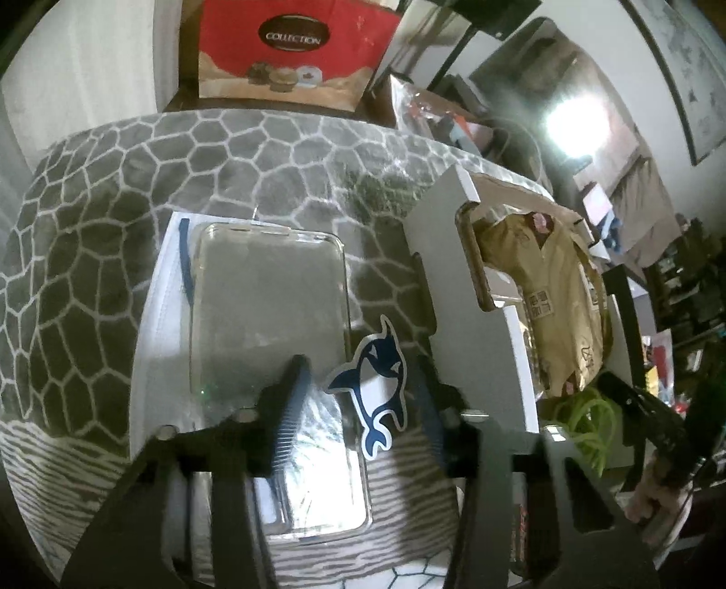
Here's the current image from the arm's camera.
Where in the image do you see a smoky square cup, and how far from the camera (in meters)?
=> Not in view.
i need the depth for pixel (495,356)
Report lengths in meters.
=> 0.112 m.
